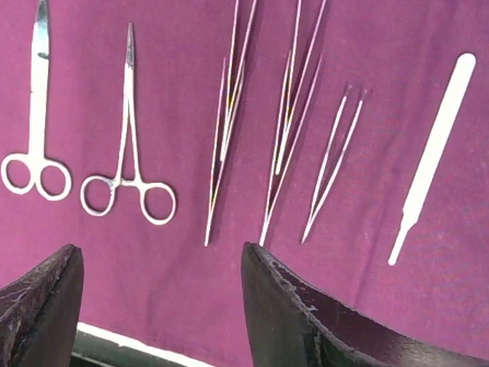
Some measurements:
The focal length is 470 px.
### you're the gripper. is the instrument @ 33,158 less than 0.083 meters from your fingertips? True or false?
false

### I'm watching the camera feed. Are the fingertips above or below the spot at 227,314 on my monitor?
above

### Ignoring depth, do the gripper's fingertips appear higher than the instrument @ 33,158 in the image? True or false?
false

